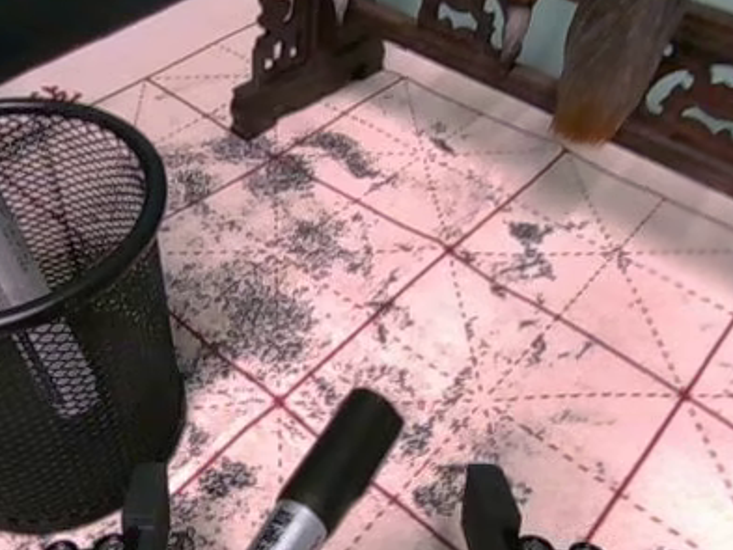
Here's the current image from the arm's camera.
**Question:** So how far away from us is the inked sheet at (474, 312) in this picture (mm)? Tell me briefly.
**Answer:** Roughly 293 millimetres from the viewpoint.

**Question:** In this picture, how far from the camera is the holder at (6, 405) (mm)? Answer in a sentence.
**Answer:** Its depth is about 172 millimetres.

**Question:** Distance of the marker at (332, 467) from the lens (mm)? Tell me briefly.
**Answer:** Around 223 millimetres.

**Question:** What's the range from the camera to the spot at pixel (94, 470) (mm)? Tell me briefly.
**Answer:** Maybe 204 millimetres.

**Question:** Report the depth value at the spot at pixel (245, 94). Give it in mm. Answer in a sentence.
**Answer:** Its depth is about 353 millimetres.

